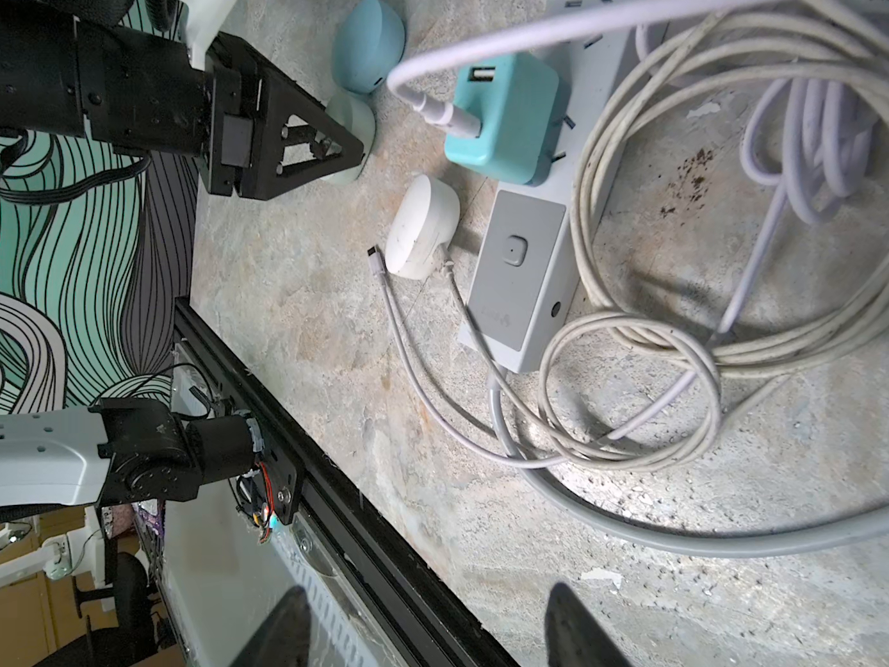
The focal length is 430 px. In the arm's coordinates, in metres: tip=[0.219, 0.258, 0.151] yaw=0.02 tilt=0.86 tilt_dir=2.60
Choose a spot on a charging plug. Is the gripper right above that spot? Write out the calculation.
Charging plug: at (506, 90)
Where the gripper would land: (640, 471)
Gap right in the picture ≈ -0.027 m
Gap up in the picture ≈ 0.142 m
Picture right, in the arm's axes = (cos(yaw), sin(yaw)) = (cos(0.02), sin(0.02)) = (1.000, 0.020)
Picture up, in the arm's axes = (-sin(yaw), cos(yaw)) = (-0.020, 1.000)
Move = gap right × picture right + gap up × picture up = -0.027 × (1.000, 0.020) + 0.142 × (-0.020, 1.000) = (-0.030, 0.141) m
New position = tip + move = (0.219, 0.258) + (-0.030, 0.141) = (0.189, 0.399) m
Distance to move = √((-0.030)² + 0.141²) = 0.144 m
Lined up (within 0.02 m)? 0.144 ≥ 0.02, so no
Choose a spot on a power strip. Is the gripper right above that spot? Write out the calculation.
Power strip: at (524, 284)
Where the gripper would land: (640, 471)
Gap right in the picture ≈ -0.045 m
Gap up in the picture ≈ 0.081 m
Picture right, in the arm's axes = (cos(yaw), sin(yaw)) = (cos(0.02), sin(0.02)) = (1.000, 0.020)
Picture up, in the arm's axes = (-sin(yaw), cos(yaw)) = (-0.020, 1.000)
Move = gap right × picture right + gap up × picture up = -0.045 × (1.000, 0.020) + 0.081 × (-0.020, 1.000) = (-0.047, 0.080) m
New position = tip + move = (0.219, 0.258) + (-0.047, 0.080) = (0.172, 0.338) m
Distance to move = √((-0.047)² + 0.080²) = 0.093 m
Lined up (within 0.02 m)? 0.093 ≥ 0.02, so no
